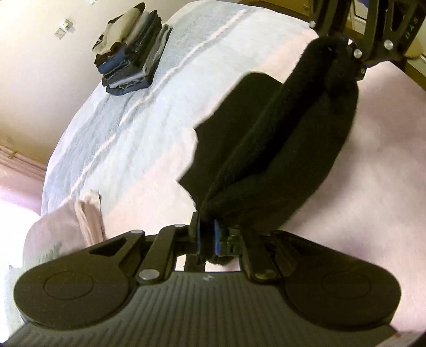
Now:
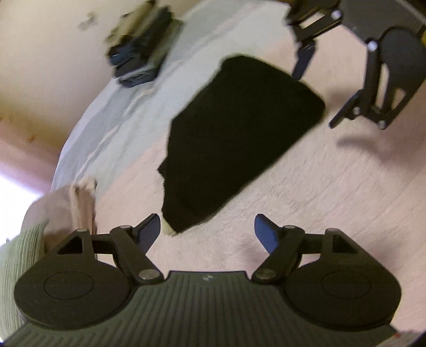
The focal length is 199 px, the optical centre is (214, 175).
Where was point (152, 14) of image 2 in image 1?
[141, 19]
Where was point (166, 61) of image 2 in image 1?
[159, 68]
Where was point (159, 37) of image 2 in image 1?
[150, 43]
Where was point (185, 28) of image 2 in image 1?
[175, 34]
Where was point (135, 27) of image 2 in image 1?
[124, 33]
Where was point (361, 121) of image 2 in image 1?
[362, 128]
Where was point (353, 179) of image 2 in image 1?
[360, 175]
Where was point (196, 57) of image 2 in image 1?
[193, 64]
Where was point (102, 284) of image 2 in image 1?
on the gripper
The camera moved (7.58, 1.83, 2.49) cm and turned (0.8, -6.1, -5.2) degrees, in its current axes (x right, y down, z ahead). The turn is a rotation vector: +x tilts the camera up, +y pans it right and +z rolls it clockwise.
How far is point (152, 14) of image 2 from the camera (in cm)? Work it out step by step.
Match in image 1: (141, 19)
Lens distortion: too large to triangulate
Estimated depth: about 53.7 cm
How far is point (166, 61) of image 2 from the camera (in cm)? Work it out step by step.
Match in image 1: (159, 68)
Lens distortion: too large to triangulate
Estimated depth: about 60.9 cm
